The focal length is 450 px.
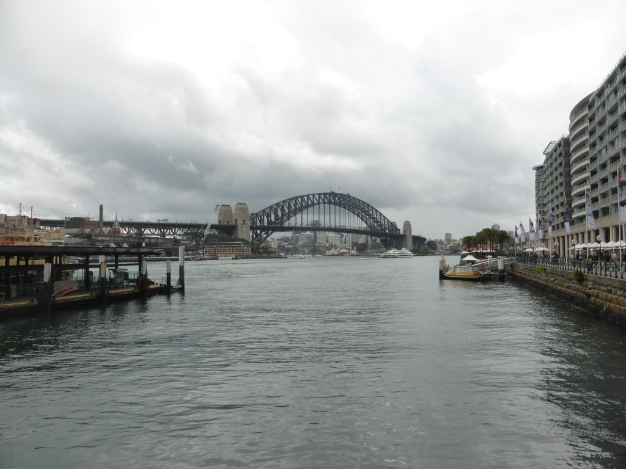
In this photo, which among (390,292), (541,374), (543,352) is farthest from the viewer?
(390,292)

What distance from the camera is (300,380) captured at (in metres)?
14.5

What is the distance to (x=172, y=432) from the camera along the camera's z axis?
35.0ft

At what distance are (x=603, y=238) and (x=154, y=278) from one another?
73.3 metres

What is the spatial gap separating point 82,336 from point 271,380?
13.7 meters

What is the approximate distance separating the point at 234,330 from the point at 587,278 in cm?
2422

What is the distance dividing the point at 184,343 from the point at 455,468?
15.0m

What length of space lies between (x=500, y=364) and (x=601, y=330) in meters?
9.53

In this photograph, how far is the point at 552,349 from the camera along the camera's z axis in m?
18.7

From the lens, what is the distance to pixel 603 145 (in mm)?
72125

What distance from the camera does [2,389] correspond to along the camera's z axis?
46.1ft

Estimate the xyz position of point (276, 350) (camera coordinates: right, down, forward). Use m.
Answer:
(-1.54, 4.93, 19.17)

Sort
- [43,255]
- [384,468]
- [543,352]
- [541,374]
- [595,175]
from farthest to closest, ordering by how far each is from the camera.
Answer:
1. [595,175]
2. [43,255]
3. [543,352]
4. [541,374]
5. [384,468]

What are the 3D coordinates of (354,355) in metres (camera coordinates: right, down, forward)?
(1.64, 4.81, 18.05)

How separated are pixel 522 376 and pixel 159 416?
11161 mm

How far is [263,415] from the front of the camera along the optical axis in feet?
38.0

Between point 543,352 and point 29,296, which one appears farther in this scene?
point 29,296

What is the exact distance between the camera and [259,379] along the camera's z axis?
48.4ft

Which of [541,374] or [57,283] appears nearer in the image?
[541,374]

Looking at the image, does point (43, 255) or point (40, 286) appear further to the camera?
point (43, 255)

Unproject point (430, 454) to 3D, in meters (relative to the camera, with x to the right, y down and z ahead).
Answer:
(2.43, 4.54, 9.36)

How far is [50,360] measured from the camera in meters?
18.1

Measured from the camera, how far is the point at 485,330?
78.0 ft
